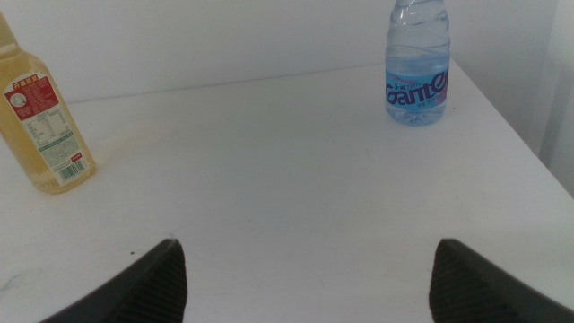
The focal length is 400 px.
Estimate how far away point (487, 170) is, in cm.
37.1
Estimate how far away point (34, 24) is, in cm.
58.2
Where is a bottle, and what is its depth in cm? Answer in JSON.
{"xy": [417, 56], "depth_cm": 41.3}
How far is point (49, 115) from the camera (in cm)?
40.2
